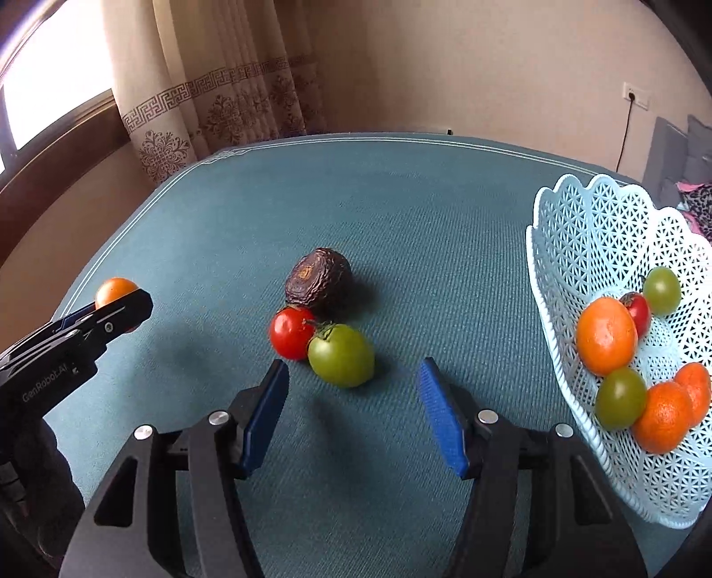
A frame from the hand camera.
Can you tell me whether the dark wrinkled fruit near column 319, row 278 or point column 252, row 392 is closer to the camera?
=> point column 252, row 392
Guess how far the green tomato near column 341, row 361 is from the lens. Report lengths in millimetres. Just the number.
=> 112
Okay, point column 285, row 318 versus point column 391, row 295: which one's closer to the camera?
=> point column 285, row 318
Between point column 349, row 97 and the red tomato near column 292, row 332, which is nearer the lens?
=> red tomato near column 292, row 332
Tell me if the pale blue lattice basket near column 574, row 249 is nearer to the camera than 70mm. Yes or no?
=> No
Estimate the distance from the camera to point column 463, row 326. Report lengths in millimetres. Just the number.
=> 140
